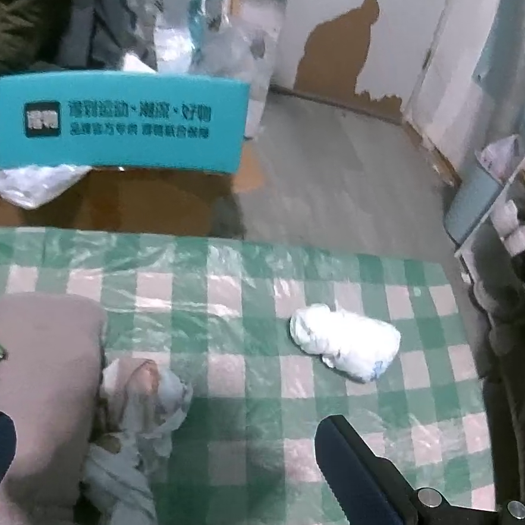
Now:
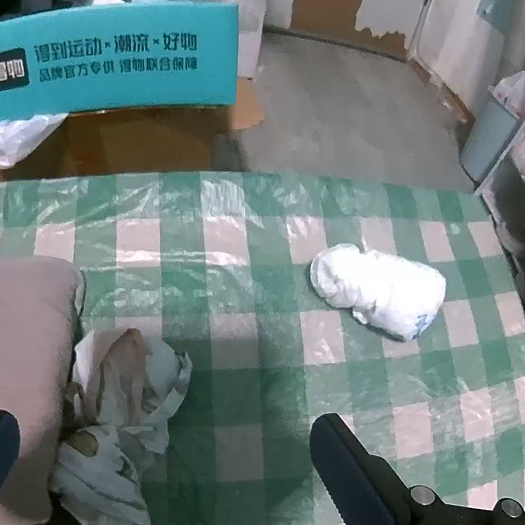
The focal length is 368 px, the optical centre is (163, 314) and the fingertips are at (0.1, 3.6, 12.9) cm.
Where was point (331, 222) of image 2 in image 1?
[310, 284]
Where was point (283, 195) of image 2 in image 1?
[273, 261]
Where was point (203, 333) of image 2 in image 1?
[202, 367]
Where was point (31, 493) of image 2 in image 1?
[65, 479]
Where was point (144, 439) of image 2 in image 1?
[155, 444]
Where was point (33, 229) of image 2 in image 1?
[67, 271]
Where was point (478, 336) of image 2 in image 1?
[431, 380]
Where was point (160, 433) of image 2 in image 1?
[166, 442]
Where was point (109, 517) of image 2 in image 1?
[125, 503]
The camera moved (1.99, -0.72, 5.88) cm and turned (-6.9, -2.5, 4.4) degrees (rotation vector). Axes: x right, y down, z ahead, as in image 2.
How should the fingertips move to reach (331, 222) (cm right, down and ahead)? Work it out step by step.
In image 1: (310, 284)
Lens distortion: too large to triangulate
Estimated depth ≈ 24.3 cm
Right of the camera ≈ 12.3 cm
Down from the camera ≈ -6.8 cm
From the fingertips = (right, down, depth) - fingertips = (12.3, -6.8, 24.3) - (0.1, 3.6, 12.9) = (12.2, -10.4, 11.4) cm
Between the fingers? no
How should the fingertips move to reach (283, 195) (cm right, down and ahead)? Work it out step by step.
In image 1: (273, 261)
Lens distortion: too large to triangulate
Estimated depth ≈ 24.7 cm
Right of the camera ≈ 8.7 cm
Down from the camera ≈ -8.7 cm
From the fingertips = (right, down, depth) - fingertips = (8.7, -8.7, 24.7) - (0.1, 3.6, 12.9) = (8.6, -12.3, 11.8) cm
Between the fingers? no
